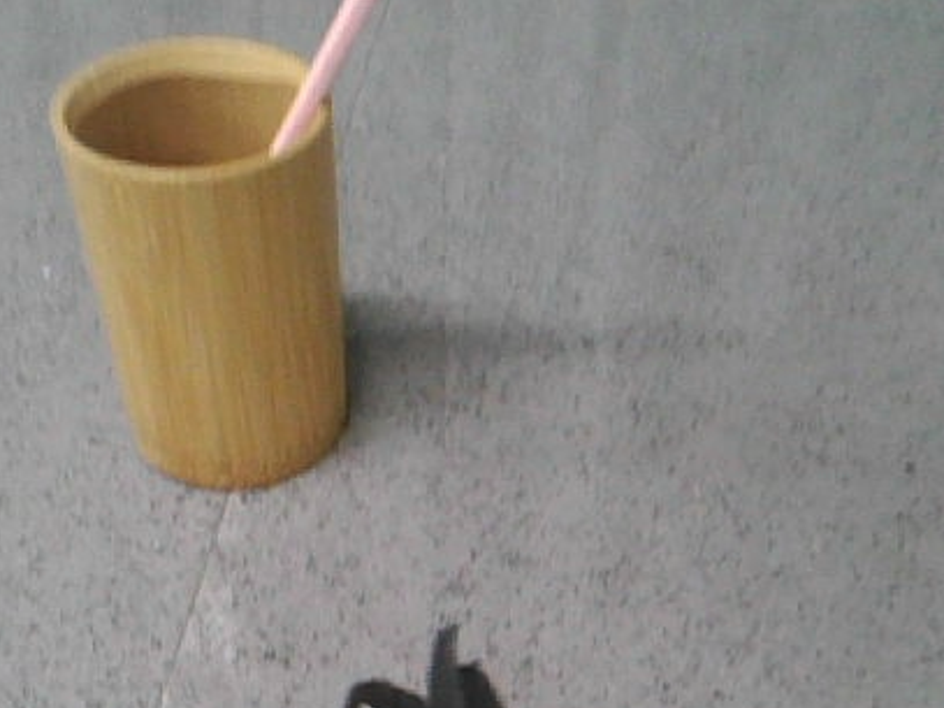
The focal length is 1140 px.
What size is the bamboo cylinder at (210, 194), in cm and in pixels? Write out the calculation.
True size: about 14.7 cm
Endpoints: (170, 39), (284, 477)
Apparent size = sqrt((284 - 170)^2 + (477 - 39)^2) = 453 px
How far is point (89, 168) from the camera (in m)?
0.316
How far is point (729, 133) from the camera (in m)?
0.562
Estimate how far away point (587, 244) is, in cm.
50.0
